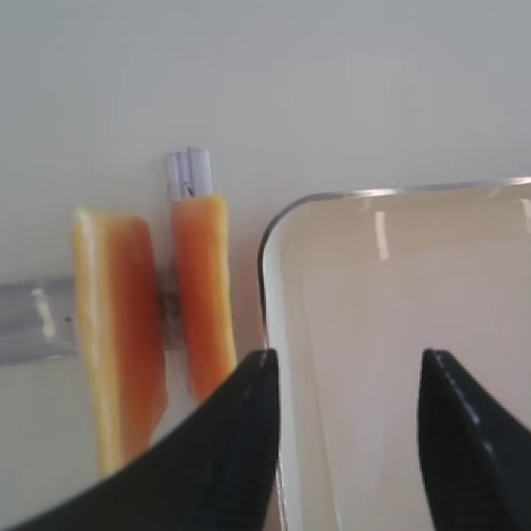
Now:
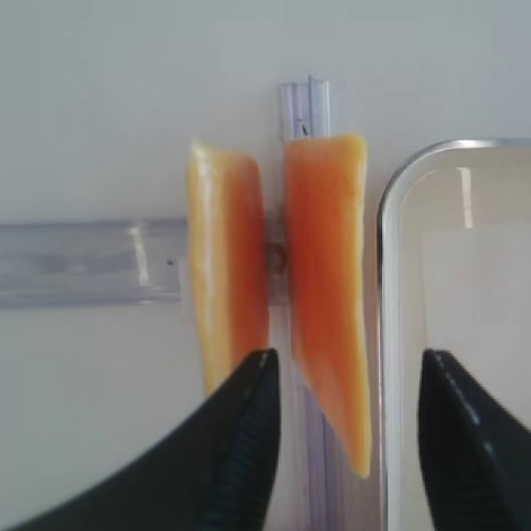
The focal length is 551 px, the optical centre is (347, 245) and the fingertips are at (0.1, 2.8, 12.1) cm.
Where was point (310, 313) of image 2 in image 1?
[195, 351]
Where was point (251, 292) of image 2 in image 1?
[143, 339]
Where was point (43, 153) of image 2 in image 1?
out of view
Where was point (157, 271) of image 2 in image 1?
[62, 327]
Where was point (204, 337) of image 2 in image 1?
[95, 386]
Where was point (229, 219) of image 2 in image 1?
[114, 272]
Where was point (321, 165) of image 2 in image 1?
[194, 220]
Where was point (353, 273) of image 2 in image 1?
[222, 310]
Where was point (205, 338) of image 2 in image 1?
[96, 387]
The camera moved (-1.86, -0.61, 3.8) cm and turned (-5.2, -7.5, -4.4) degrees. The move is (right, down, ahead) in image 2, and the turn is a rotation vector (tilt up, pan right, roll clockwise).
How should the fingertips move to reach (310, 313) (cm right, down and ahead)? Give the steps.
In image 1: (195, 351)
Lens distortion: small
With the camera's turn undone = (195, 351) rotated by (5.2, 7.5, 4.4) degrees = (266, 289)
Parallax in x = 266 - 310 = -44 px
Pixels from centre = 266 - 347 = -81 px
Depth = (focal length × move right - pixels from centre × move ahead) / parallax = (551 × (-1.86) - (-81) × 3.8) / (-44) = (-1024.86 - (-307.8)) / (-44) = -717.06 / (-44) = 16.3 cm
Right of the camera = (x - centre x) × depth / focal length = (310 - 347) × 16.3 / 551 = -1.1 cm
Down from the camera = (y - centre y) × depth / focal length = (313 - 245) × 16.3 / 551 = 2.0 cm
Offset = (right, down, depth) - fingertips = (-1.1, 2.0, 16.3) - (0.1, 2.8, 12.1) = (-1.2, -0.8, 4.2) cm
Would the fingertips close on that exact spot? no
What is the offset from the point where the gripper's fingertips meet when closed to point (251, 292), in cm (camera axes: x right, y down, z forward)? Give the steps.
In image 1: (143, 339)
Lens distortion: small
With the camera's turn undone = (143, 339) rotated by (5.2, 7.5, 4.4) degrees = (219, 273)
Parallax in x = 219 - 251 = -32 px
Pixels from centre = 219 - 347 = -128 px
Depth = (focal length × move right - pixels from centre × move ahead) / parallax = (551 × (-1.86) - (-128) × 3.8) / (-32) = (-1024.86 - (-486.4)) / (-32) = -538.46 / (-32) = 16.8 cm
Right of the camera = (x - centre x) × depth / focal length = (251 - 347) × 16.8 / 551 = -2.9 cm
Down from the camera = (y - centre y) × depth / focal length = (292 - 245) × 16.8 / 551 = 1.4 cm
Offset = (right, down, depth) - fingertips = (-2.9, 1.4, 16.8) - (0.1, 2.8, 12.1) = (-3.0, -1.4, 4.7) cm
Would the fingertips close on that exact spot? no
